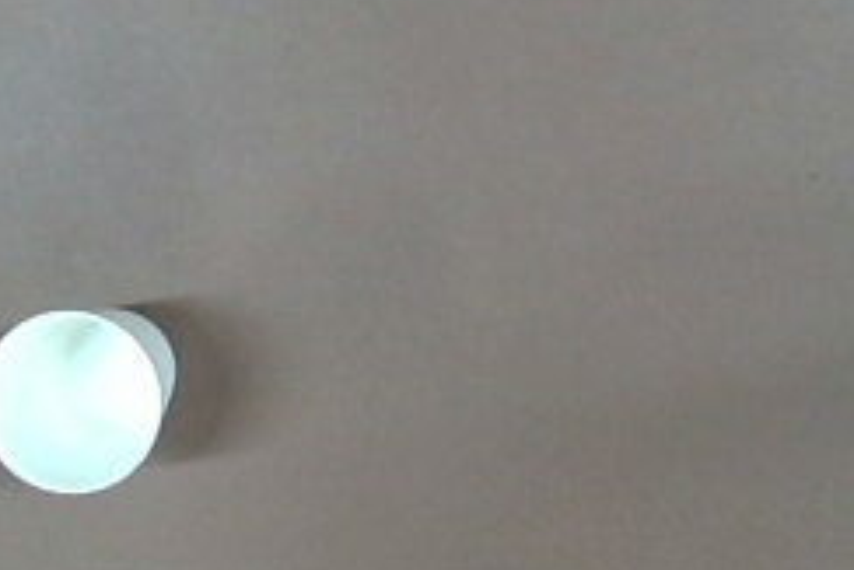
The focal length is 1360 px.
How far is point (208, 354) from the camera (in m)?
0.64
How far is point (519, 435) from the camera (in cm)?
64.4
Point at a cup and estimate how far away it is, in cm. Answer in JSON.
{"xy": [75, 393], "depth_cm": 57.0}
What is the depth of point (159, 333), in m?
0.62
